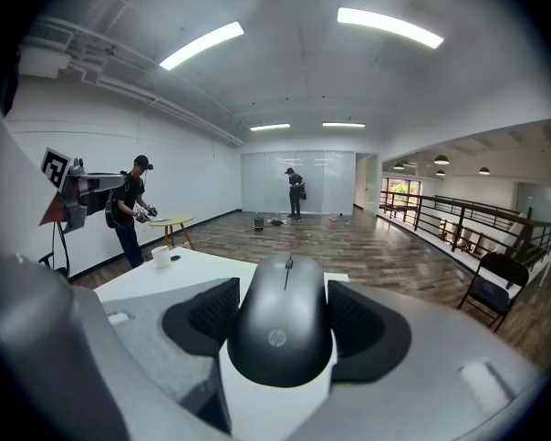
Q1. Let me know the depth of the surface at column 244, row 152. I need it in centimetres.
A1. Roughly 463.9 centimetres.

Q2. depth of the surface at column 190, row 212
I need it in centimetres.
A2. About 312.2 centimetres.

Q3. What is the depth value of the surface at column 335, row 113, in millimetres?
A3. Depth: 3295 millimetres.

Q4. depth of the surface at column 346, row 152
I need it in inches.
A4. It's roughly 152.4 inches from the lens.

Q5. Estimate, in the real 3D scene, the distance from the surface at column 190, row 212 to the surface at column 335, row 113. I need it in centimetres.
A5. Best guess: 491.8 centimetres.

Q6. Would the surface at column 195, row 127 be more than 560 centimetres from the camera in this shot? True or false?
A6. False

